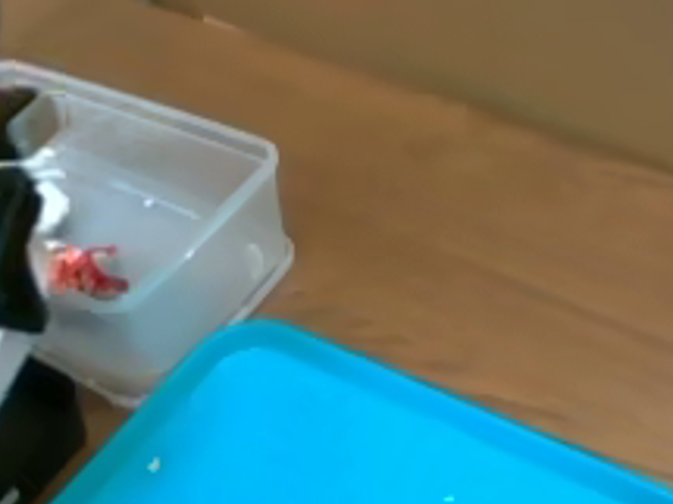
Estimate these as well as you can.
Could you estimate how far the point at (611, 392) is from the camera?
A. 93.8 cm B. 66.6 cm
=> B. 66.6 cm
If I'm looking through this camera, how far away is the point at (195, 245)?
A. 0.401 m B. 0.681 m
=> B. 0.681 m
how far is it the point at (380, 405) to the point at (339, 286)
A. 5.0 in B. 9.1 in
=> A. 5.0 in
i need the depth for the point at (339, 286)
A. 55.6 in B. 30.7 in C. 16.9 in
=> B. 30.7 in
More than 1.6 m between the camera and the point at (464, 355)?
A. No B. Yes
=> A. No
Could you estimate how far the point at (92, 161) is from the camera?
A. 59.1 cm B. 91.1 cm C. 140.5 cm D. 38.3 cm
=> B. 91.1 cm
